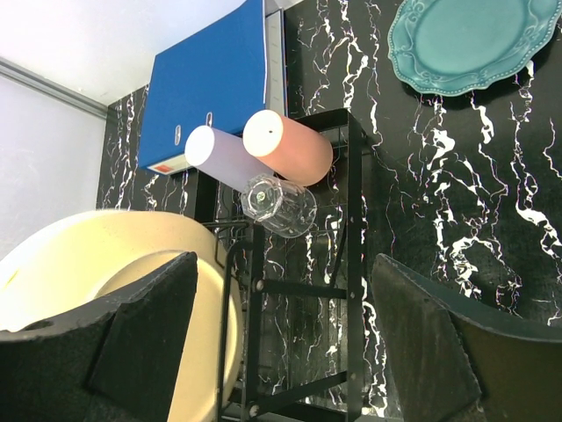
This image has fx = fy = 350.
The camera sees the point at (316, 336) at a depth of 501 mm.
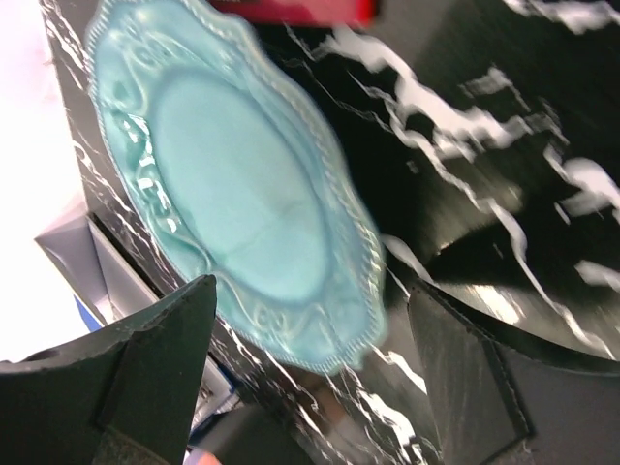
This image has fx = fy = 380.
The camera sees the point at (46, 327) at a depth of 629 mm.
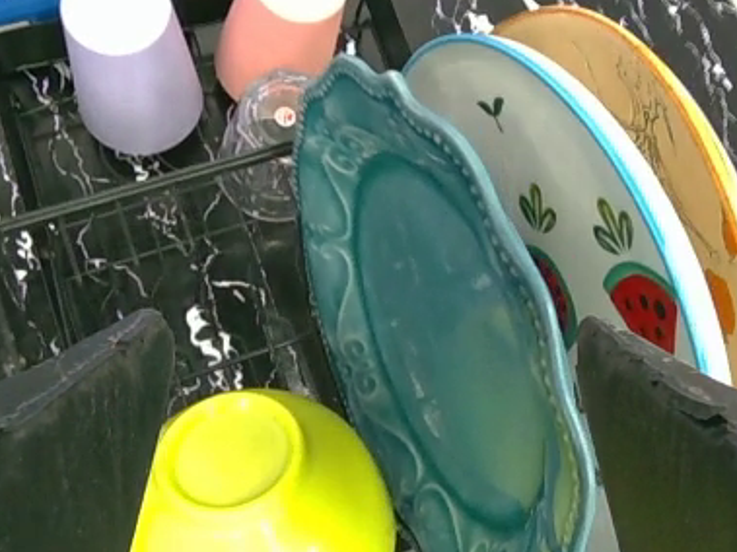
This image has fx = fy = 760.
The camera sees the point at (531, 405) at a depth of 227 mm.
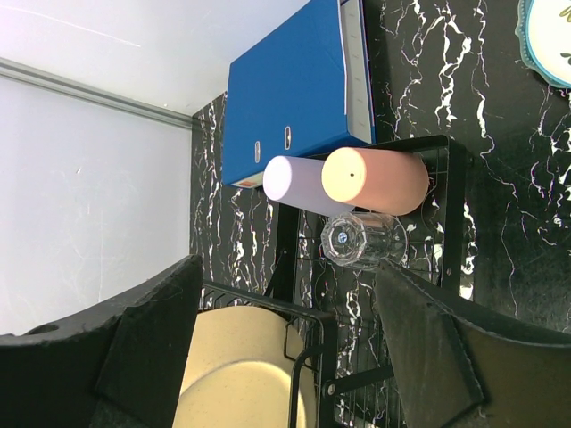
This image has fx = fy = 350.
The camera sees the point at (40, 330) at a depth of 74 mm.
